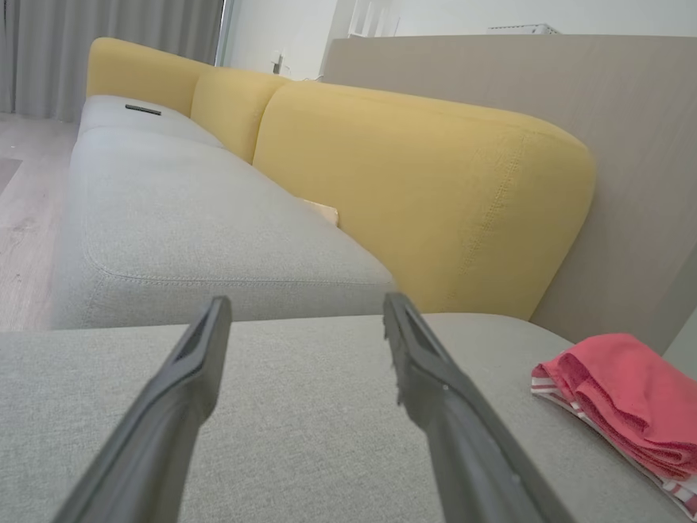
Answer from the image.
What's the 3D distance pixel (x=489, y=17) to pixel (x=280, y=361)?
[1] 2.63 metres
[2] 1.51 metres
2
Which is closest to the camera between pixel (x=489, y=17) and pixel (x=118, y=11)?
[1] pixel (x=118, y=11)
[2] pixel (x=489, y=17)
2
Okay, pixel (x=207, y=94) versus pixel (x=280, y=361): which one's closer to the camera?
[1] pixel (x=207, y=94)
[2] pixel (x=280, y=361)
2
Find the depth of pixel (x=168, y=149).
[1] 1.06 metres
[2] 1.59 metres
1
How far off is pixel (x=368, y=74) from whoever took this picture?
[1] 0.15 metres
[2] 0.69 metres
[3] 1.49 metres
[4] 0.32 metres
3
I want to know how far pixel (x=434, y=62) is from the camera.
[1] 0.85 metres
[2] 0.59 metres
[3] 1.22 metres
3
